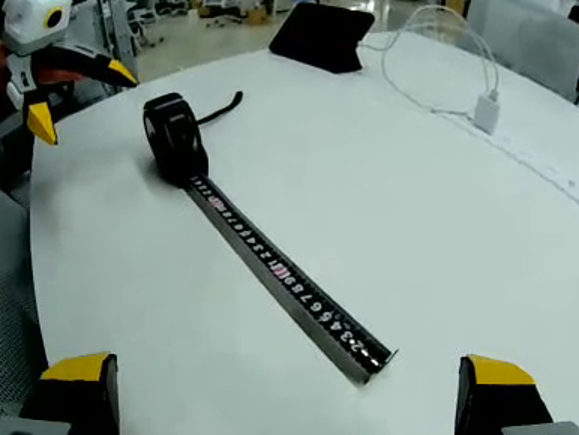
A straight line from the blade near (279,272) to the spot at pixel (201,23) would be 4928 millimetres long.
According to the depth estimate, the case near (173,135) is 285 millimetres from the camera.
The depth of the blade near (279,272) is 234 millimetres.
